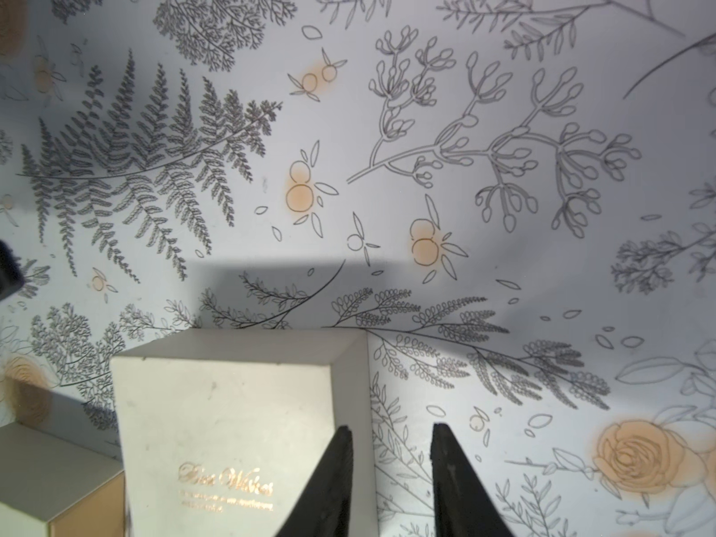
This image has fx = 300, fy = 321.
Operator: How far back from the lens is the point at (x=121, y=206)?
Robot: 16.7 cm, roughly.
Operator: How far back from the lens is the point at (x=375, y=168)?
Robot: 12.2 cm, roughly.
Operator: How far back from the lens is the point at (x=89, y=136)?
Robot: 17.0 cm, roughly.
Operator: How far back from the lens is the point at (x=418, y=462)?
Robot: 12.6 cm, roughly.
Operator: How far back from the lens is the point at (x=174, y=159)?
Robot: 15.4 cm, roughly.
Operator: How far back from the lens is the point at (x=430, y=317)?
Robot: 11.9 cm, roughly.
